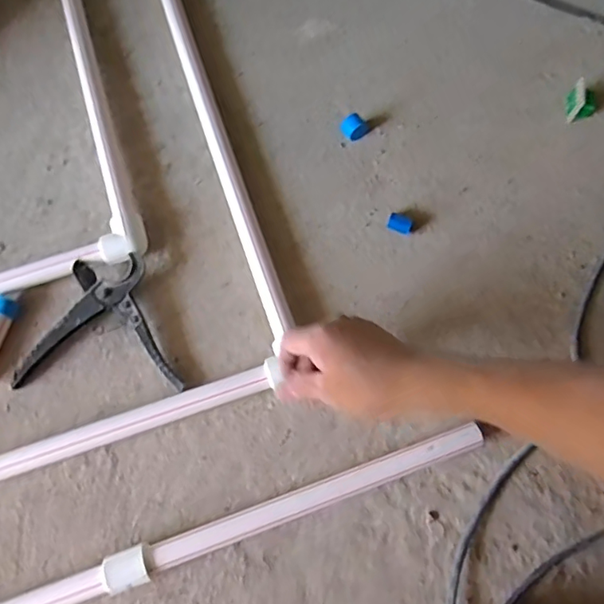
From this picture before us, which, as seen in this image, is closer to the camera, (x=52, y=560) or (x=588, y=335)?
(x=52, y=560)

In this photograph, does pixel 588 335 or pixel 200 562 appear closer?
pixel 200 562

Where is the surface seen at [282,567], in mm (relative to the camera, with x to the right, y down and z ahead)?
(-20, 266, 534)

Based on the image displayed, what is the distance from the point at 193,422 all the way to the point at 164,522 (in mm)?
102

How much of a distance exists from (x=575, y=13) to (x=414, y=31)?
0.221 m

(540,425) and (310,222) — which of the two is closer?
(540,425)

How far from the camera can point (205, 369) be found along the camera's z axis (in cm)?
59.1

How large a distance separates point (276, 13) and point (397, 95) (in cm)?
20.7

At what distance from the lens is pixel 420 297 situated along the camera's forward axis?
60.7 cm

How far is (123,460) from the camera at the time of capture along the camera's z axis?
1.854 feet

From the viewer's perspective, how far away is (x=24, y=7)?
74.4 cm

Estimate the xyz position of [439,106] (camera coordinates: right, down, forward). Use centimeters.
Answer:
(17.5, -25.0, 68.3)

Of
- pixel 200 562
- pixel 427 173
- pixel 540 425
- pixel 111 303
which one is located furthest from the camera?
pixel 427 173

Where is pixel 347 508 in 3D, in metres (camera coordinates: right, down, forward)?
(0.046, 0.210, 0.544)

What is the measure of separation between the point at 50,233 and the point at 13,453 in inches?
10.09

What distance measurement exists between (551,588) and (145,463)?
42.8cm

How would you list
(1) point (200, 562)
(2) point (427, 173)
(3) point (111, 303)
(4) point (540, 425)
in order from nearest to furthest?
(4) point (540, 425)
(1) point (200, 562)
(3) point (111, 303)
(2) point (427, 173)

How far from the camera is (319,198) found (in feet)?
2.143

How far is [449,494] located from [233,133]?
0.494 meters

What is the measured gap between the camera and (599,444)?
1.245ft

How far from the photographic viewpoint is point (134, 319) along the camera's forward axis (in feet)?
1.919

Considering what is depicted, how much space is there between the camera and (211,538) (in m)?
0.530

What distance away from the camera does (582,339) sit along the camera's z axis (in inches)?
23.83
